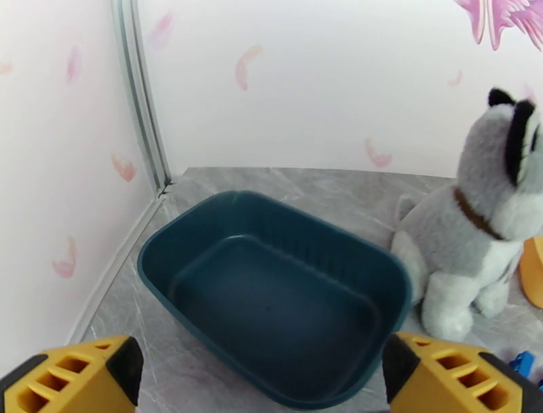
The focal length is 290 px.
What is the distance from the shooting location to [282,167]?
1.653ft

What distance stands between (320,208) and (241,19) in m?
0.313

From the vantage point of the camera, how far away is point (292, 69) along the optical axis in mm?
398

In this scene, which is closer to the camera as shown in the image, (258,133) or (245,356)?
(245,356)

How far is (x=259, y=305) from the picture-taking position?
0.283m

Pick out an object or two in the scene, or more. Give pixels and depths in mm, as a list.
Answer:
- teal tray (225, 204): 340 mm

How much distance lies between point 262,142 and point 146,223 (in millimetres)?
237

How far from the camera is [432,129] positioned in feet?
1.332

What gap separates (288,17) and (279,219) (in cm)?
29.9

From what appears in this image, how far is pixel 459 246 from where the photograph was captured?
0.188 m

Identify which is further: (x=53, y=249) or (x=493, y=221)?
(x=53, y=249)

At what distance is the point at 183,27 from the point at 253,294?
0.410m

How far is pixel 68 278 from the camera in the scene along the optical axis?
31.5 cm

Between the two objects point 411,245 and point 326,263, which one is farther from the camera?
point 326,263

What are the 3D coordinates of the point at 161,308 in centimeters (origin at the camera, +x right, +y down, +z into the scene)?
(-11.2, 10.4, 28.8)

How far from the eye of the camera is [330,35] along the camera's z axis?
0.353 m

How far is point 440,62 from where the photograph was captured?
0.332 metres

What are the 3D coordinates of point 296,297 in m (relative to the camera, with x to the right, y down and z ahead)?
(0.035, 0.087, 0.285)
